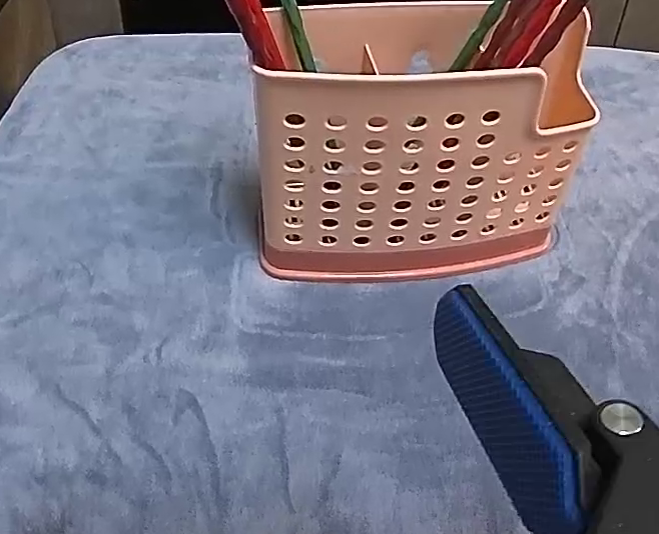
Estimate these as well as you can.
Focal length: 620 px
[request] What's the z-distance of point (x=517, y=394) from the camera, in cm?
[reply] roughly 9 centimeters
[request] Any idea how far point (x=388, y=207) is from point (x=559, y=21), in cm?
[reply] roughly 13 centimeters
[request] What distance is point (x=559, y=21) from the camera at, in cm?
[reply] roughly 25 centimeters
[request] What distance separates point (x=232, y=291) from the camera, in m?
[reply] roughly 0.36 meters
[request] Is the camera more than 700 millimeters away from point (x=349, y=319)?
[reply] no
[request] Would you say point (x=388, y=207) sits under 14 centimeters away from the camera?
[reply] no
